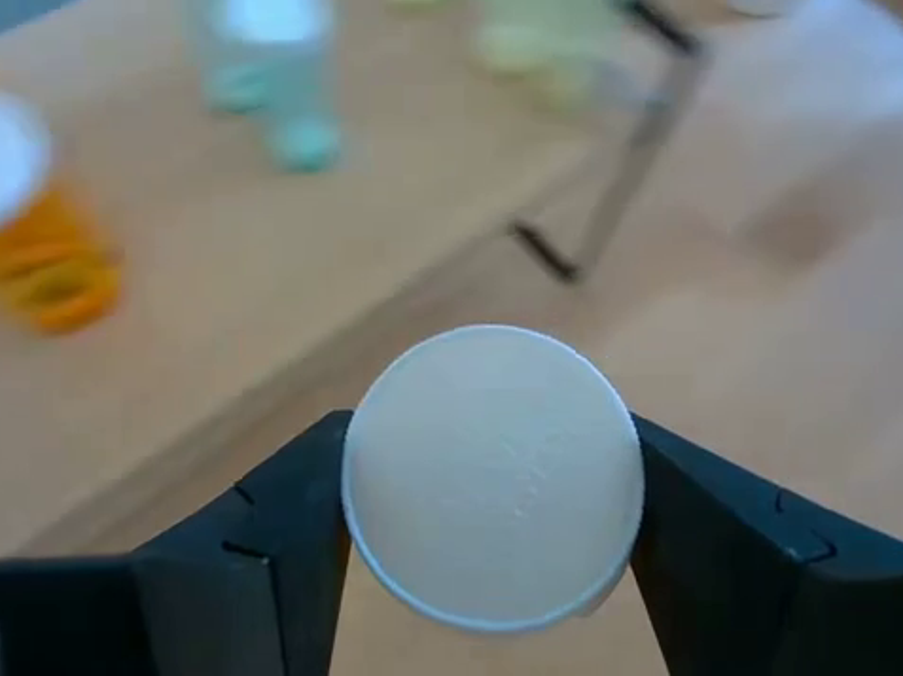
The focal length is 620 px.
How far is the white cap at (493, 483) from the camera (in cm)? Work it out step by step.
True span ≈ 4.5 cm
Edge pixels: (493, 326), (493, 631)
Span in the image = 631 − 326 = 305 px
Depth = focal length × true span / span in the image = 620 × 4.5 / 305 = 9.1 cm
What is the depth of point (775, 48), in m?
0.476
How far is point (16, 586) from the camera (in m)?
0.034
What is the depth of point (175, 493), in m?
0.328
